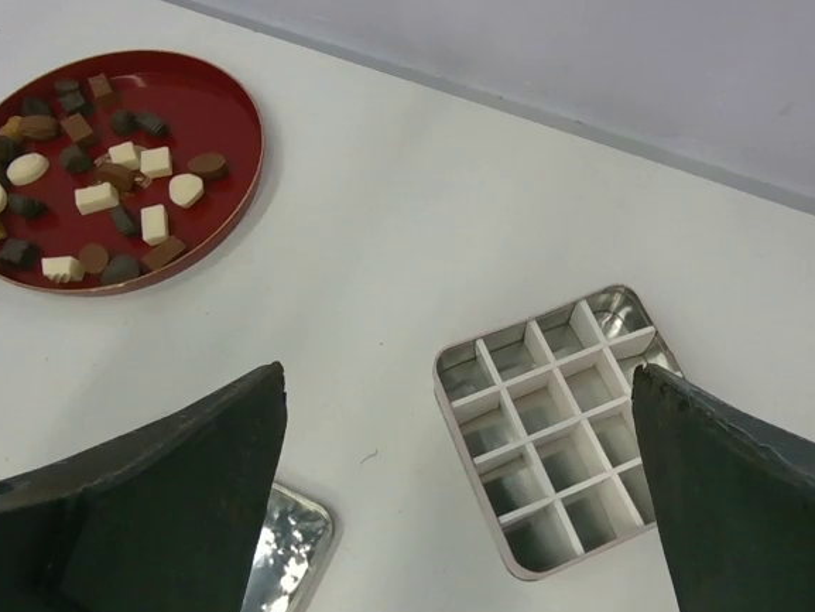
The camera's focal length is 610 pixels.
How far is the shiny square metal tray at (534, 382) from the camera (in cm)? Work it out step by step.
Actual size ≈ 17.9 cm
Edges: (530, 318), (623, 540)
Size in the image = √((623 - 530)² + (540 - 318)²) = 241 px
Distance = focal length · actual size / size in the image = 610 · 17.9 / 241 = 45.3 cm
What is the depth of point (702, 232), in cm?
60.1
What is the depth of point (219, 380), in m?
0.53
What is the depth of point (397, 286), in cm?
57.0
